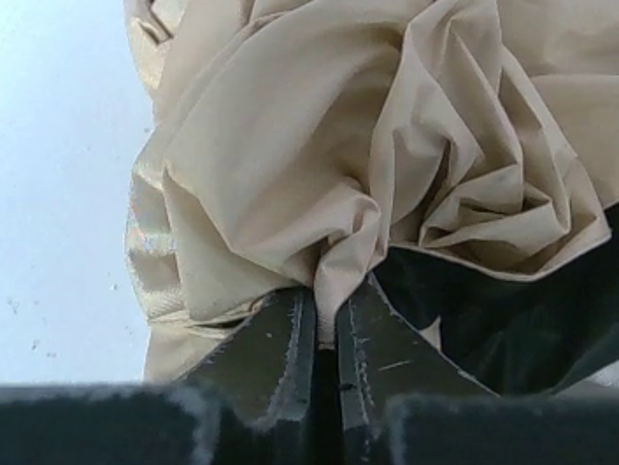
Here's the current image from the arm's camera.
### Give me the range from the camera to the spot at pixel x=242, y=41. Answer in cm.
14.3 centimetres.

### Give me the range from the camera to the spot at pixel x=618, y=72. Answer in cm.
17.8 centimetres.

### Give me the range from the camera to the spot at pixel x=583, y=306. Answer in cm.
17.7 centimetres.

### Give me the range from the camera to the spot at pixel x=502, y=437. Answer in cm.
3.2 centimetres.

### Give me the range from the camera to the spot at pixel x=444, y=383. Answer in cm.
8.0 centimetres.

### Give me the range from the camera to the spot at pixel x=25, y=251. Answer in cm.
23.6 centimetres.

